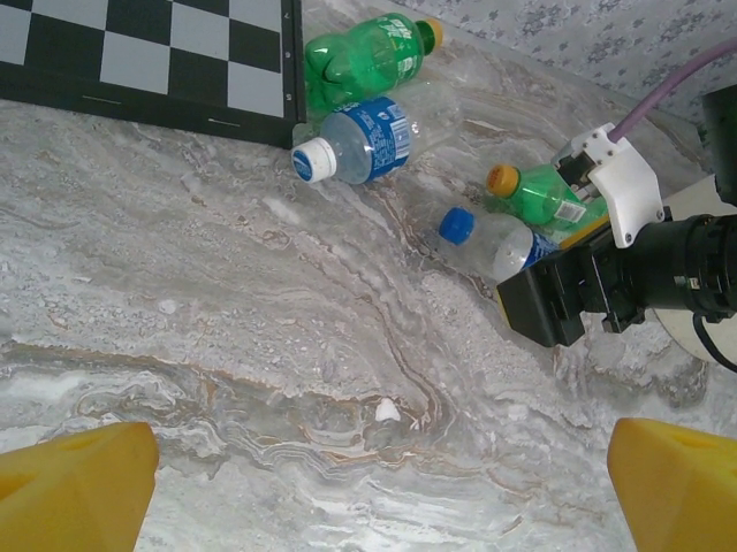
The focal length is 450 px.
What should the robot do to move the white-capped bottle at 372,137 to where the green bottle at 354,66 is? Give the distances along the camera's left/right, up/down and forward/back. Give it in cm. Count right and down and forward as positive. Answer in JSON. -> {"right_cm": -1.5, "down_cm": -6.7, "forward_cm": 2.6}
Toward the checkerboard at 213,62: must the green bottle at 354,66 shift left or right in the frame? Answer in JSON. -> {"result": "left"}
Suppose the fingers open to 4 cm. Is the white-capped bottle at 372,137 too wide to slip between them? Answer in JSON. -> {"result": true}
